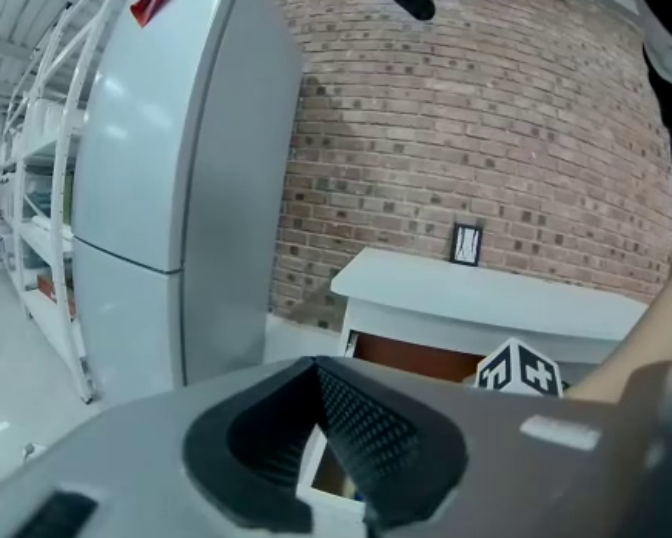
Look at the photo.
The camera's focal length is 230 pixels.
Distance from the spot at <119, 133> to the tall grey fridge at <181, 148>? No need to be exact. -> I get 231 millimetres.
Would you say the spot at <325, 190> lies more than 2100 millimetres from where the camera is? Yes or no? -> no
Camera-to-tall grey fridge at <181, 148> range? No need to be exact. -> Approximately 341 millimetres.
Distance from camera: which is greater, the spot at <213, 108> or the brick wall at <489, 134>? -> I think the brick wall at <489, 134>.
